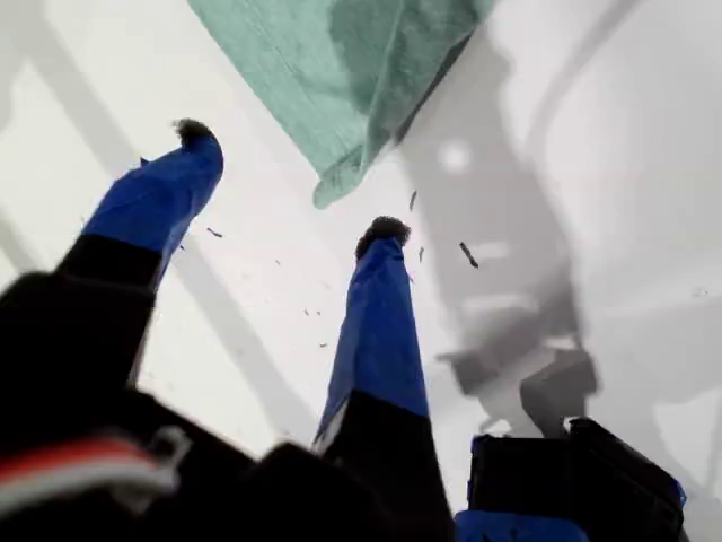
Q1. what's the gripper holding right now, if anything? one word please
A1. nothing

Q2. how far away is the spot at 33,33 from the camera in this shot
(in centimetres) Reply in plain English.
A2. The z-distance from the camera to the spot at 33,33 is 31.6 centimeters.

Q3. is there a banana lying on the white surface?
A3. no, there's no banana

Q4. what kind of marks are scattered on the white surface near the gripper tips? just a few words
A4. small dark flecks and streaks

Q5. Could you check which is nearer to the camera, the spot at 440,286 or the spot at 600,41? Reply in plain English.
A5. Checking the spot at 440,286 against the spot at 600,41, the one with less depth is the spot at 600,41.

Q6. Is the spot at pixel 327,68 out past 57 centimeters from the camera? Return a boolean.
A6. False

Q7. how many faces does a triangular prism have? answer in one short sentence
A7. a triangular prism has five faces.

